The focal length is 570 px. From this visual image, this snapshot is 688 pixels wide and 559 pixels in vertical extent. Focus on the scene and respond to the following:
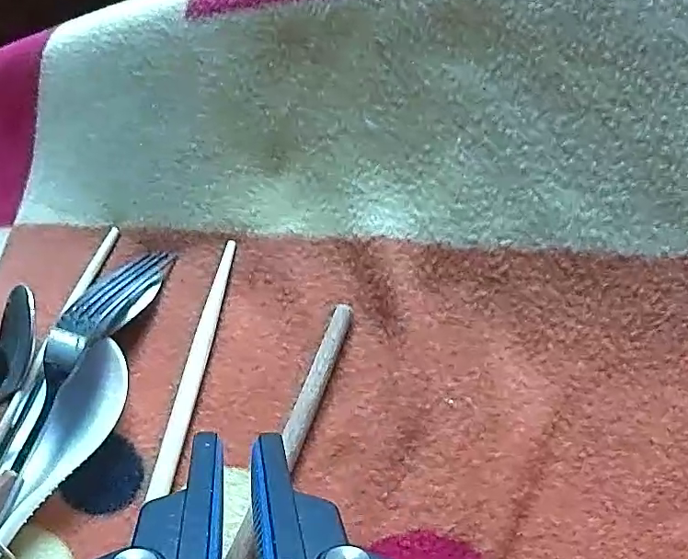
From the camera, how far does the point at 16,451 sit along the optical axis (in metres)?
0.154

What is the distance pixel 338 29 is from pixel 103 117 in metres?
0.111

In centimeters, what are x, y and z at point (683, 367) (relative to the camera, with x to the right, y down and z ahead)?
(8.5, 1.9, 12.0)

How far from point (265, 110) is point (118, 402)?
4.23 inches

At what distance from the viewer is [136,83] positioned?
0.210 m

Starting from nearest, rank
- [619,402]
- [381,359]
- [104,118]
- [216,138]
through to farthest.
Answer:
[619,402], [381,359], [216,138], [104,118]

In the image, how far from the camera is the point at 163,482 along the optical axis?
0.469ft

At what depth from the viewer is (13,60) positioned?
0.249 m

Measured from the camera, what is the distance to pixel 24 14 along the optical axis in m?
0.796

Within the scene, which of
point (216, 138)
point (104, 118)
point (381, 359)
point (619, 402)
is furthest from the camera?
point (104, 118)

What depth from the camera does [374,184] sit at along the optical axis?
16.9 cm

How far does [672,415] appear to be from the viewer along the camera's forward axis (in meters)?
0.116

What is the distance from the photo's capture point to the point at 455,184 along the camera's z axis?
0.158 metres

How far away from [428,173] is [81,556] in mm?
151

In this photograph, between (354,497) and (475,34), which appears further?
(475,34)

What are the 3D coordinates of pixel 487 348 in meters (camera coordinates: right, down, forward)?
(0.037, 0.017, 0.141)

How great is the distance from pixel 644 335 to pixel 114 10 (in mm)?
241

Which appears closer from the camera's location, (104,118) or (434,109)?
(434,109)

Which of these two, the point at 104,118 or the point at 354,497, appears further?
the point at 104,118

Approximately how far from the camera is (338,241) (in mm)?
170

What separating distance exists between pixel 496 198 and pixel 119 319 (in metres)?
0.124

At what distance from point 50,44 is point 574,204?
24.2 centimetres

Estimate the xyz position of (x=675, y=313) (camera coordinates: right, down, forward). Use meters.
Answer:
(0.085, 0.007, 0.126)
